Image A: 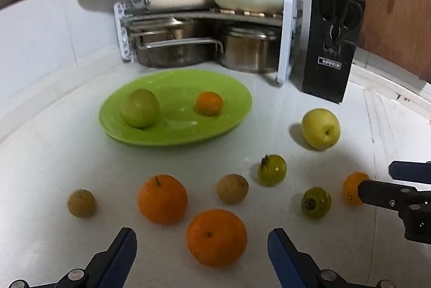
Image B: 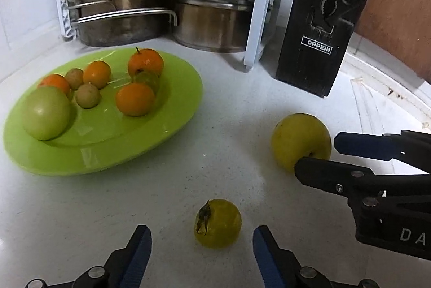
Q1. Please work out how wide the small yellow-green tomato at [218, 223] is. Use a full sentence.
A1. In reality, the small yellow-green tomato at [218, 223] is 2.8 cm wide.

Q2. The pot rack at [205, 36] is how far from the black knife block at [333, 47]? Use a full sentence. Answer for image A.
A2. The direct distance between the black knife block at [333, 47] and the pot rack at [205, 36] works out to 27.0 cm.

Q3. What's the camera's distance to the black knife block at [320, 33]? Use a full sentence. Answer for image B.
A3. The depth at the black knife block at [320, 33] is 21.0 cm.

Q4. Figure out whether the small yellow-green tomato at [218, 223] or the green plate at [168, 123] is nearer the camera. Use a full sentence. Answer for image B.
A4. Comparing the green plate at [168, 123] and the small yellow-green tomato at [218, 223], the smaller distance from the camera belongs to the small yellow-green tomato.

